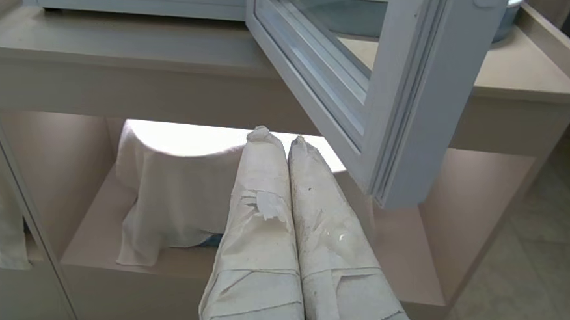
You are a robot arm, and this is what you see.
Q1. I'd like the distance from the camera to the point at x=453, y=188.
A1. 35.6 inches.

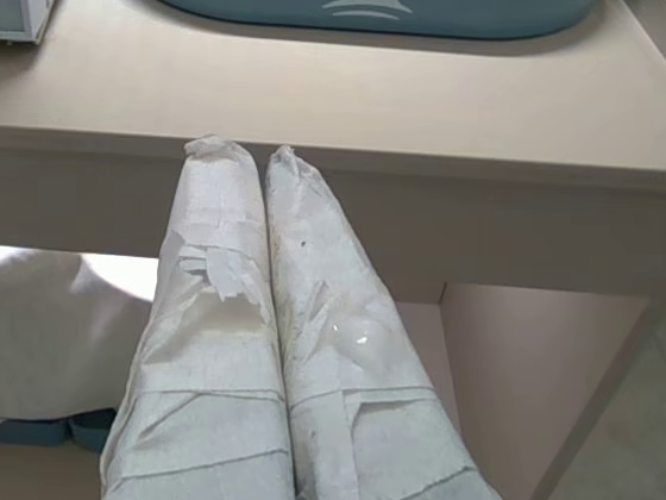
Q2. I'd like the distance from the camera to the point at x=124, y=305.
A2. 25.8 inches.

